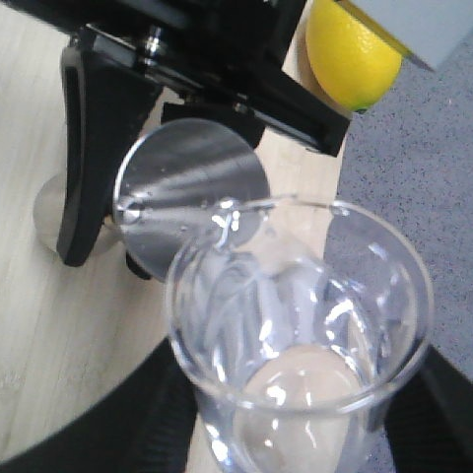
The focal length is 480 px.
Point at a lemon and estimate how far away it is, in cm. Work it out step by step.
Location: (355, 66)
Opposite edges: (307, 29), (385, 91)
Size in pixels = sqrt((385 - 307)^2 + (91 - 29)^2) = 100 px
Real size ≈ 6.6 cm
Depth = focal length * real size / size in pixels = 480 * 6.6 / 100 = 31.7 cm
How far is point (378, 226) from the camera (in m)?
0.185
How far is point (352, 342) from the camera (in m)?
0.101
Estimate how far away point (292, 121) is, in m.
0.201
